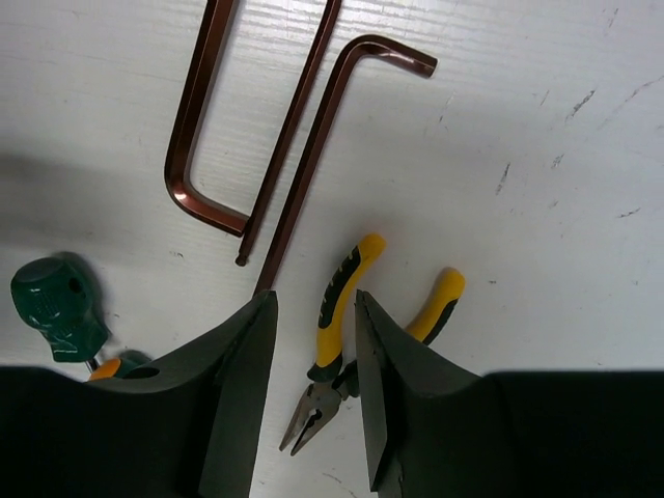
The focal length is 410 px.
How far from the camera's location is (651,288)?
0.693 feet

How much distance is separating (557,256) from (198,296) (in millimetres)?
195

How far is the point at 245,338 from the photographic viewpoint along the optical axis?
0.323 ft

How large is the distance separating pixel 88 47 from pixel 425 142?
15.9 cm

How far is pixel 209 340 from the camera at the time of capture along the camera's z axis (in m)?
0.096

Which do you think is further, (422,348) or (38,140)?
(38,140)

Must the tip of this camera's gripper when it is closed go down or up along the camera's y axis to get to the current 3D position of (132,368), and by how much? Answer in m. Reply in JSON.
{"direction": "down", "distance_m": 0.050}

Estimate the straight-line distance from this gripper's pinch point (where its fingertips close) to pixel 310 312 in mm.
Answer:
83

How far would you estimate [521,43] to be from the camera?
0.556ft

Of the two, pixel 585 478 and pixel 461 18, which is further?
pixel 461 18

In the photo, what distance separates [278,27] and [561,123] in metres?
0.133

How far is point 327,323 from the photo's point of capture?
217 mm

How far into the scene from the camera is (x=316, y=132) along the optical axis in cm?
18.7

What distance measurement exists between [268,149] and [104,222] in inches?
3.93

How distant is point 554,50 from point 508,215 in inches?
2.90

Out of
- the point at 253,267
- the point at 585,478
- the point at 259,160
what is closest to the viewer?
the point at 585,478

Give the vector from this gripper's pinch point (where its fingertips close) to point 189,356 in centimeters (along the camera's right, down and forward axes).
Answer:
(-2.4, 0.5, -6.3)

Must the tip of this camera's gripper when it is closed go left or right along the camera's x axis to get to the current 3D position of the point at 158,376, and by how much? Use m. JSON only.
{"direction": "left", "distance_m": 0.025}

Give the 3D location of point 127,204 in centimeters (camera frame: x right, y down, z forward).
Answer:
(-10.8, -2.6, 21.1)

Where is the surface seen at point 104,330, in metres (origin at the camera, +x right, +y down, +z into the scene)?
(-0.136, 0.045, 0.240)

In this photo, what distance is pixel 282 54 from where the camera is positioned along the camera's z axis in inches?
6.99

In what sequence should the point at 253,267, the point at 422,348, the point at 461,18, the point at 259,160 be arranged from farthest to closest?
the point at 253,267
the point at 259,160
the point at 461,18
the point at 422,348

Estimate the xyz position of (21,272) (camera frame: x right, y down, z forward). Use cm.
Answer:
(-15.9, 0.9, 20.6)

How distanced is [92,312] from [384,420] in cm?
21.3

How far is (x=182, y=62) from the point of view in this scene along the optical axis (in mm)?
182

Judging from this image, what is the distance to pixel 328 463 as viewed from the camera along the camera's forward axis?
0.922 feet

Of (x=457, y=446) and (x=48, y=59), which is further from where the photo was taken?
(x=48, y=59)
